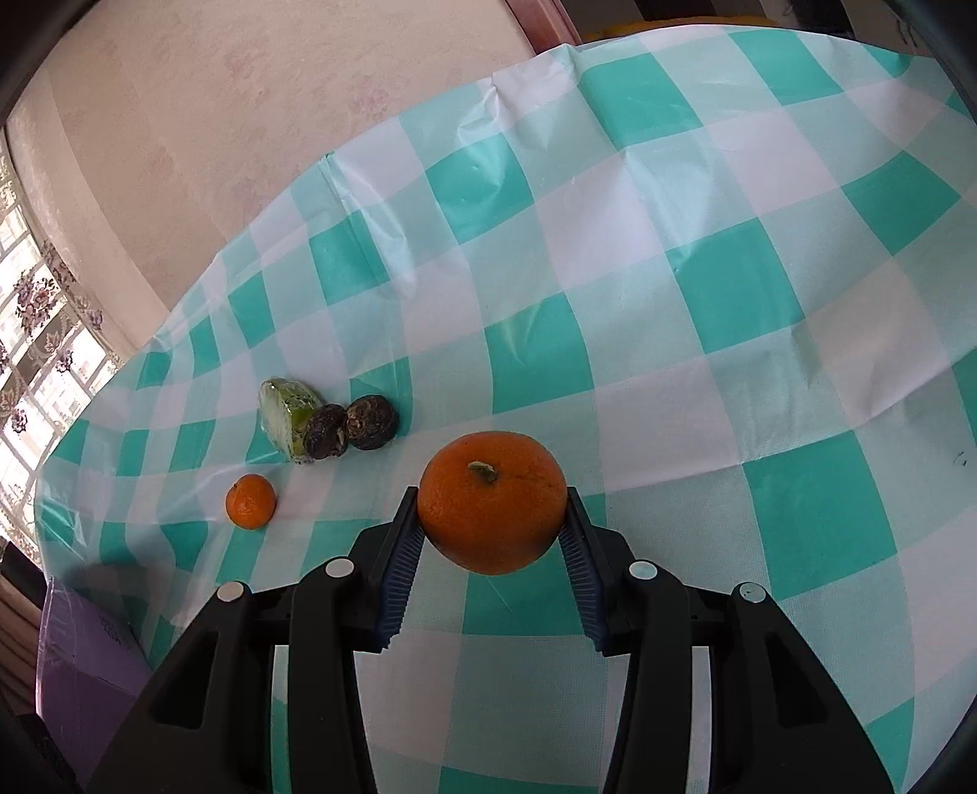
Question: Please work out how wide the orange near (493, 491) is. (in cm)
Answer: 4.2 centimeters

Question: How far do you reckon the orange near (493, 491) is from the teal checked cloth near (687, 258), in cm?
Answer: 14.7 centimeters

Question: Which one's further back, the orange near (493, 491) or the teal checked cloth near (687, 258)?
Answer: the teal checked cloth

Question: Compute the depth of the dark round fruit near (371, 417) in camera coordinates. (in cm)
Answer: 21.9 centimeters

